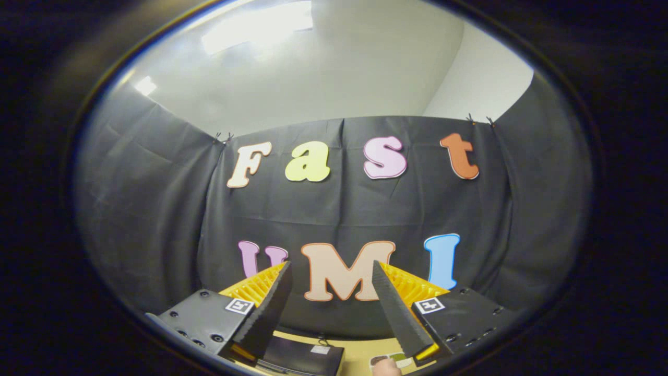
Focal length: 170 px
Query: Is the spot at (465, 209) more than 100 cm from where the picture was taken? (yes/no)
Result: No.
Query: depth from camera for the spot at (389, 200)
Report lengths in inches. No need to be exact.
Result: The spot at (389, 200) sits about 27 in away.
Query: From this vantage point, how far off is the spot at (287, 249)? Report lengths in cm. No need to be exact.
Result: Its depth is about 66 cm.
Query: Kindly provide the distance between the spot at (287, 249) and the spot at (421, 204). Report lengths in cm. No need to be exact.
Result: I get 59 cm.
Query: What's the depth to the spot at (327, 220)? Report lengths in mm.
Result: I'd estimate 680 mm.
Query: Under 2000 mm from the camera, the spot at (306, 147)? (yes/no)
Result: Yes.
